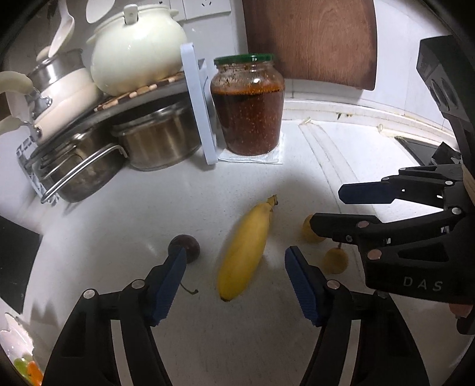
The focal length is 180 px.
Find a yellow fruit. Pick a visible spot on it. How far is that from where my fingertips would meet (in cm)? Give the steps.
Where the fingertips would meet: pixel (235, 249), depth ≈ 13.1 cm
Yellow fruit: pixel (243, 256), depth ≈ 13.2 cm
Forward = object depth - fingertip depth = 13.2 - 13.1 = 0.1 cm
Right of the fingertips ≈ 0.6 cm
Down from the fingertips ≈ 0.6 cm
Distance = √(forward² + right² + down²) = √(0.1² + 0.6² + 0.6²) = 0.9 cm
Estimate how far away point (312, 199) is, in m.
0.196
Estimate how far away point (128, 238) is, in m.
0.185
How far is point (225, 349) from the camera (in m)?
0.104
